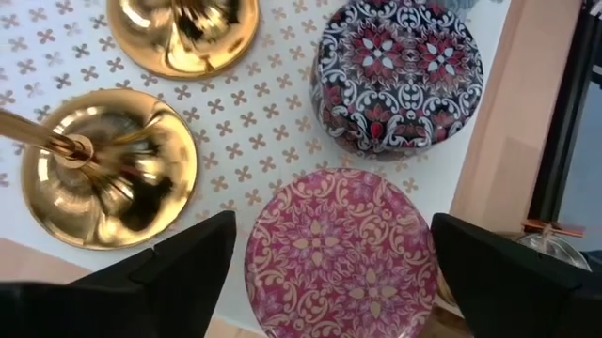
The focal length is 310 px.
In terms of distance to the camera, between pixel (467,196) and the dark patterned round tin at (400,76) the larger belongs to pixel (467,196).
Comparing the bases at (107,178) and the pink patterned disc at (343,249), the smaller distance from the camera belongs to the pink patterned disc.
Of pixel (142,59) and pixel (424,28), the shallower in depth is pixel (424,28).
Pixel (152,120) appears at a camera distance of thirteen centimetres.
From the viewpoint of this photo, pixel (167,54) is thirteen centimetres away.
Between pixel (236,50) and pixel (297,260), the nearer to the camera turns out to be pixel (297,260).
